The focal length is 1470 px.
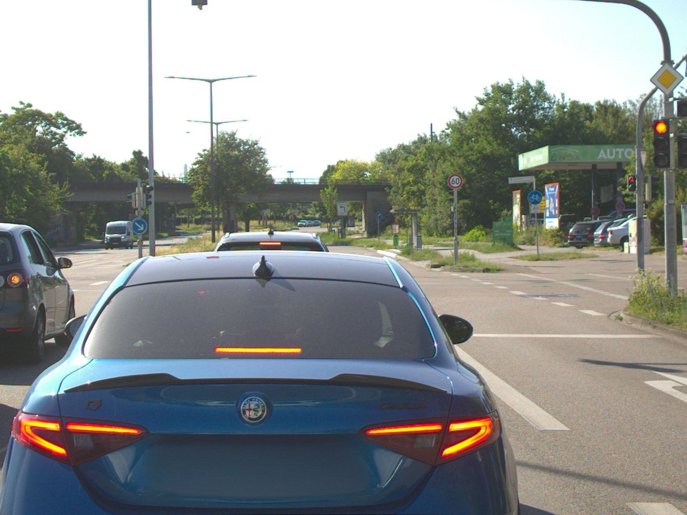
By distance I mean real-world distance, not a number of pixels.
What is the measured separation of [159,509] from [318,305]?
99cm

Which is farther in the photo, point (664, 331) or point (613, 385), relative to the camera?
point (664, 331)

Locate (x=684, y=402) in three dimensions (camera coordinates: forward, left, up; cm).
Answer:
(1345, -310, -132)

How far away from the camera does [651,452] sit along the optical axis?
33.8 feet

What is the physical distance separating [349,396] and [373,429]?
0.13 meters

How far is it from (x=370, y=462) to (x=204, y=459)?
0.52 metres

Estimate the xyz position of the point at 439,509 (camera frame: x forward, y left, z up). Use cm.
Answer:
(459, -30, -78)

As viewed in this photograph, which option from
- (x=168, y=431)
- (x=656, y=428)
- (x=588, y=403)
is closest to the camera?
(x=168, y=431)

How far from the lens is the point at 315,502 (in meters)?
4.60

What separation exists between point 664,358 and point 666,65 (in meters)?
8.03

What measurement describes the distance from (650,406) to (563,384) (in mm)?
1779

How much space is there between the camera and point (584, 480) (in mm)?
9075

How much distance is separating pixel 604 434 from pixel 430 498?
6828 mm

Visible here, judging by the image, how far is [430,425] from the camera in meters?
4.64

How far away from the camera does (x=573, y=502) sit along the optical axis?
838cm

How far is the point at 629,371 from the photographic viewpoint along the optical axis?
1629cm

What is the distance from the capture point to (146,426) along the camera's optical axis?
4584 mm

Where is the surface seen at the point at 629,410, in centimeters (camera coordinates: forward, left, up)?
(1290, -250, -133)

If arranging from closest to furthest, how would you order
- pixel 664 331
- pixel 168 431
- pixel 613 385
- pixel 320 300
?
1. pixel 168 431
2. pixel 320 300
3. pixel 613 385
4. pixel 664 331

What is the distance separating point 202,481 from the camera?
455cm

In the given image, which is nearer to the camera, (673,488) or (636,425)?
(673,488)

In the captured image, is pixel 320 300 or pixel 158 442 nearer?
pixel 158 442

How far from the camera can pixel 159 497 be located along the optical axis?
4607mm
